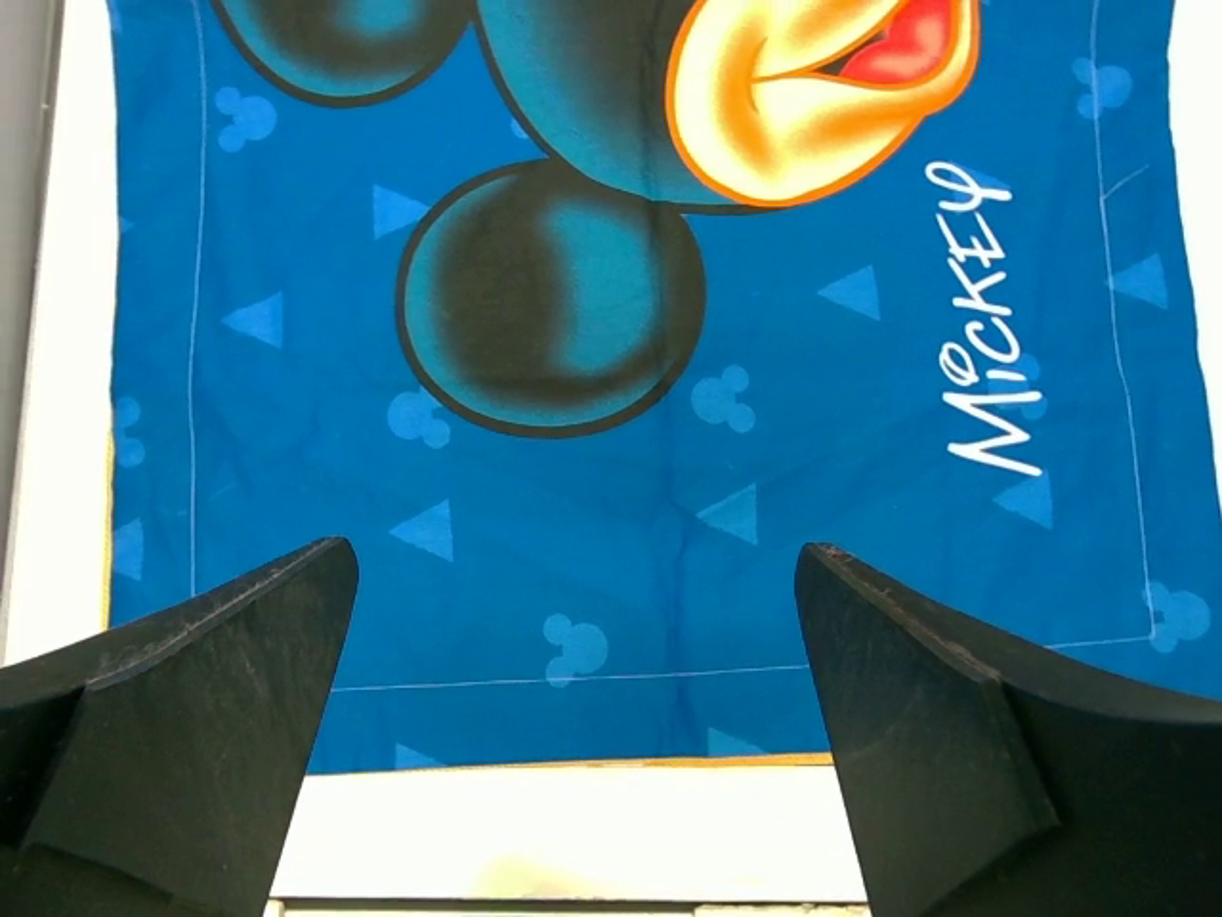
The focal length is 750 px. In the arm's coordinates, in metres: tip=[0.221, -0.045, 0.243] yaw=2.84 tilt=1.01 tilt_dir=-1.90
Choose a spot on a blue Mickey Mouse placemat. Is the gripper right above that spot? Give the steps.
Blue Mickey Mouse placemat: at (592, 306)
Spot straight below the gripper: (575, 561)
Gap right in the image ≈ 0.008 m
Gap up in the image ≈ 0.131 m
Image right, in the arm's axes = (cos(yaw), sin(yaw)) = (cos(2.84), sin(2.84)) = (-0.955, 0.297)
Image up, in the arm's axes = (-sin(yaw), cos(yaw)) = (-0.297, -0.955)
Move = gap right × image right + gap up × image up = 0.008 × (-0.955, 0.297) + 0.131 × (-0.297, -0.955) = (-0.047, -0.123) m
Target = tip + move = (0.221, -0.045) + (-0.047, -0.123) = (0.174, -0.168) m
Distance to move = √((-0.047)² + (-0.123)²) = 0.132 m
Lined up (within 0.02 m)? 0.132 ≥ 0.02, so no
